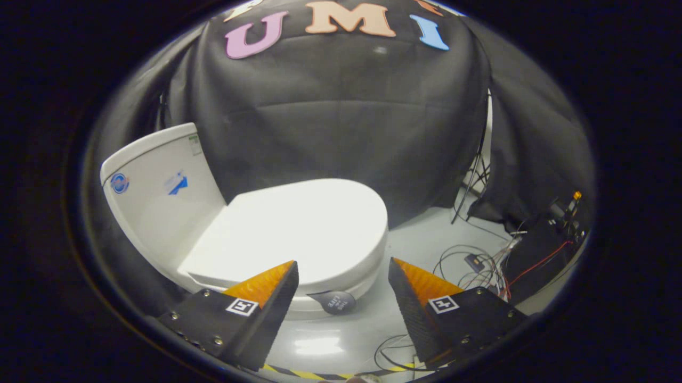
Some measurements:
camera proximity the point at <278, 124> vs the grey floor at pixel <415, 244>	The point at <278, 124>
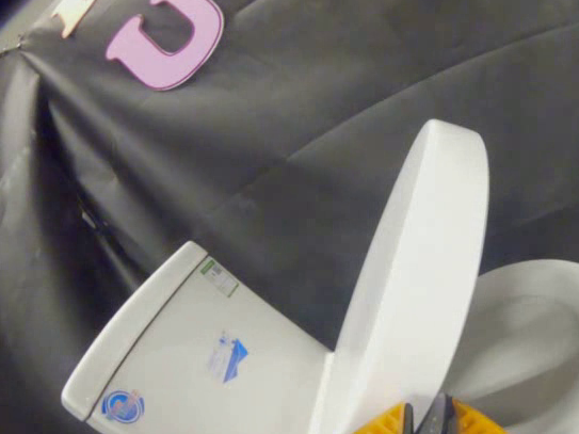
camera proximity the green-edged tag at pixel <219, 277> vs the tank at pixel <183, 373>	The tank
